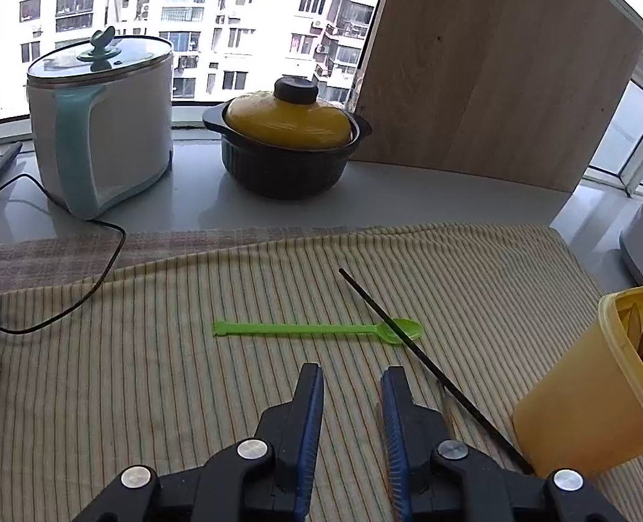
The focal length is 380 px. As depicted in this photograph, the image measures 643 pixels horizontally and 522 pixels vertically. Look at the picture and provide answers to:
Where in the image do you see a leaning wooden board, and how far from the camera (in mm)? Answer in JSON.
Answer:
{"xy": [490, 62], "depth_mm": 468}

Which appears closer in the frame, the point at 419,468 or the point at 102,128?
the point at 419,468

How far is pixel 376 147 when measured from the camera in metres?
0.533

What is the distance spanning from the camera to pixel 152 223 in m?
0.362

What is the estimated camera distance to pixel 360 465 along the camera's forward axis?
0.232 meters

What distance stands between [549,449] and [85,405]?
13.46 inches

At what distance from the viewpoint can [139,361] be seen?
9.92 inches

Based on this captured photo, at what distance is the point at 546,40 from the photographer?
44.9 centimetres

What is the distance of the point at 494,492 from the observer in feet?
0.192

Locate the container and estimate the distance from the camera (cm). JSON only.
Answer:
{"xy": [614, 403], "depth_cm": 17.0}

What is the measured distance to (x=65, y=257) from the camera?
0.301 metres

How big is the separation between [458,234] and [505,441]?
0.267 m

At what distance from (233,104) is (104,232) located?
19.5 cm

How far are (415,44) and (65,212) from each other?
1.539ft

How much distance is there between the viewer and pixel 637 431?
154 mm

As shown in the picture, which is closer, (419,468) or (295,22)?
(419,468)

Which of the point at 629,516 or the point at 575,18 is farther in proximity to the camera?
the point at 575,18

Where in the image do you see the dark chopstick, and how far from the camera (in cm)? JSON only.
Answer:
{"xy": [435, 369], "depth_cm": 29.3}

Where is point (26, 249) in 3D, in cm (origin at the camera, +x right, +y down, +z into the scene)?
(-29.5, -1.5, 29.6)

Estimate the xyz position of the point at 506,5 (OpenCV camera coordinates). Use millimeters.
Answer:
(252, -369, 404)

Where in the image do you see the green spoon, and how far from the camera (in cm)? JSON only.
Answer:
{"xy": [318, 330], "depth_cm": 30.5}

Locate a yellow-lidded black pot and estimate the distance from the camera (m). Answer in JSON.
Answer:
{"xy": [285, 136], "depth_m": 0.375}
